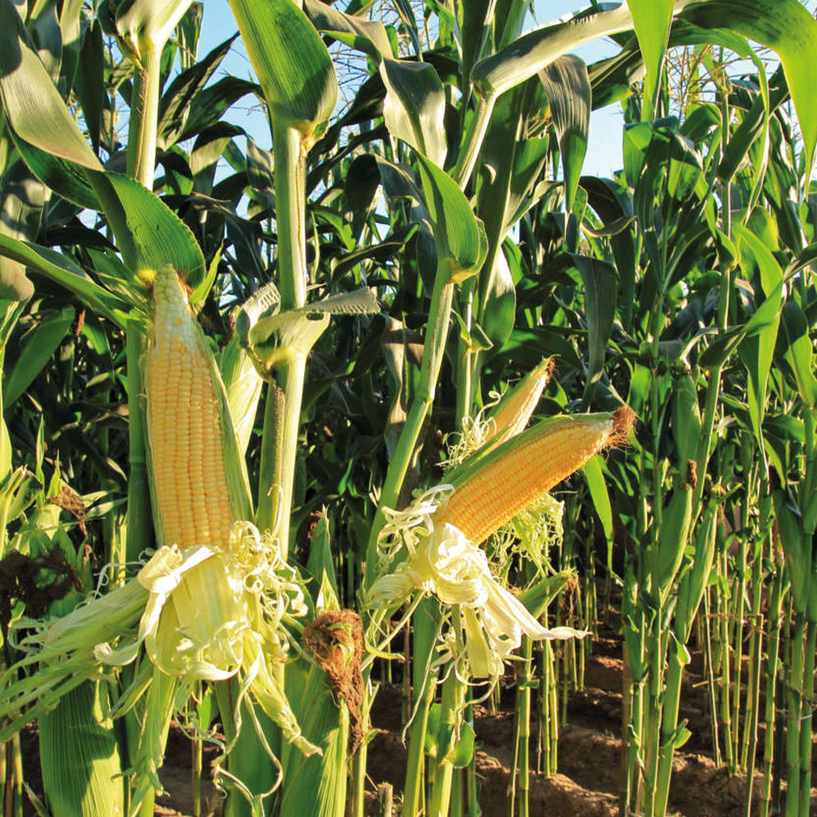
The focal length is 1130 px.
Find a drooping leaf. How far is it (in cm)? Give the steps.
Location: (767, 335)
Endpoints: (753, 233), (763, 466)
Apparent size = √((763 − 753)² + (466 − 233)²) = 233 px
Physical size ≈ 28.6 cm
Depth = focal length × physical size / apparent size = 1130 × 28.6 / 233 = 138.7 cm
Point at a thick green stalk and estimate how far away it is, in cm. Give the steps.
Location: (288, 300)
Endpoints: (284, 556), (291, 127)
Apparent size = √((291 − 284)² + (556 − 127)²) = 429 px
Physical size ≈ 31.4 cm
Depth = focal length × physical size / apparent size = 1130 × 31.4 / 429 = 82.7 cm
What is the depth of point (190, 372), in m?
0.790
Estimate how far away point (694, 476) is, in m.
1.434
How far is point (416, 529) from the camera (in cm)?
84.4
